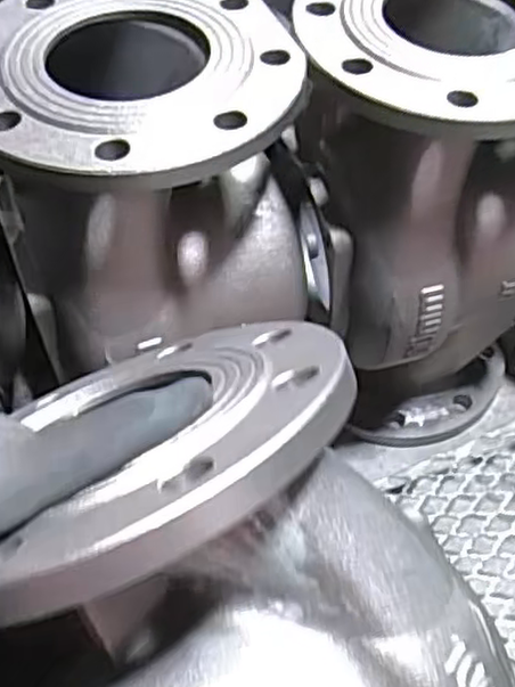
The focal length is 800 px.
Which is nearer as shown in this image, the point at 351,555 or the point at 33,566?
the point at 33,566

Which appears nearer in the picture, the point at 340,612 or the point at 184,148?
the point at 340,612

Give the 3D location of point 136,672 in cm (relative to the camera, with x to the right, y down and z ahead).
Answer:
(-5.1, 13.8, 33.5)

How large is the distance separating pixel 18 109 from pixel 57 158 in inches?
2.08

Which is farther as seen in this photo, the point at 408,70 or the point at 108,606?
the point at 408,70

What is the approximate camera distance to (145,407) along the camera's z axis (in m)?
0.297

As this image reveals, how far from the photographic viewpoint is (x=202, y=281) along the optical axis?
1.855ft

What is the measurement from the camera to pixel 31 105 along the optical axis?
18.75 inches

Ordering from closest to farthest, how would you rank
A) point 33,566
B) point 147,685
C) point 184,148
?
1. point 33,566
2. point 147,685
3. point 184,148

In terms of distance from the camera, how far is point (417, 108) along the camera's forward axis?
47.6 centimetres

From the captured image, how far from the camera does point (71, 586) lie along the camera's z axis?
25.2 cm

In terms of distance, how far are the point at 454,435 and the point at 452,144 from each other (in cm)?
32.1

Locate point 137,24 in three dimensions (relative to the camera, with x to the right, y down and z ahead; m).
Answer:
(-0.078, -0.207, 0.538)

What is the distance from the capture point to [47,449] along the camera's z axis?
28.7 centimetres

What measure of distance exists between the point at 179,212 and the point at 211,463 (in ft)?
1.010

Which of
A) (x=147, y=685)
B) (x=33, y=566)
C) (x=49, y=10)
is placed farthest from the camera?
(x=49, y=10)

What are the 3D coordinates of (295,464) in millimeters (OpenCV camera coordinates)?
(13, 42, 276)

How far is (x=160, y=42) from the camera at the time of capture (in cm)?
53.4

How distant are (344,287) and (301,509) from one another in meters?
0.280

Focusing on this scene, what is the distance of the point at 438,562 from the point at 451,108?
26.1 cm

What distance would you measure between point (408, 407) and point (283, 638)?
0.433 meters

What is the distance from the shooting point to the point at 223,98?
1.548ft

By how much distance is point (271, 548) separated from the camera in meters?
0.330
